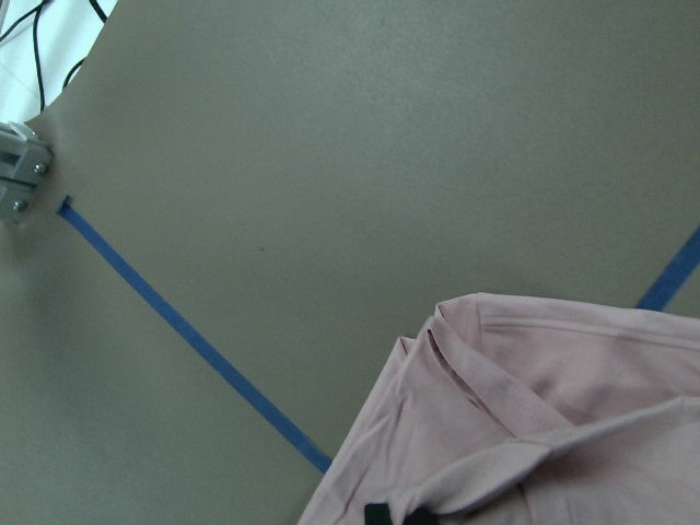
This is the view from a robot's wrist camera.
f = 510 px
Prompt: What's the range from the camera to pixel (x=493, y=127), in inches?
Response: 10.4 inches, roughly.

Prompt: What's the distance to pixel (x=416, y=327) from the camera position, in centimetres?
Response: Looks like 27.3 centimetres.

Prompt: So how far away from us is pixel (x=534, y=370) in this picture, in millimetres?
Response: It's roughly 240 millimetres from the lens.

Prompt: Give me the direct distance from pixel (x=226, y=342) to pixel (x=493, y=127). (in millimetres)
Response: Around 202 millimetres, point to point.

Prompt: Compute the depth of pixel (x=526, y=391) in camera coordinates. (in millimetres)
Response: Approximately 235 millimetres.

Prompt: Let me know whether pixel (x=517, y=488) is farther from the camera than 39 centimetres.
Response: No.

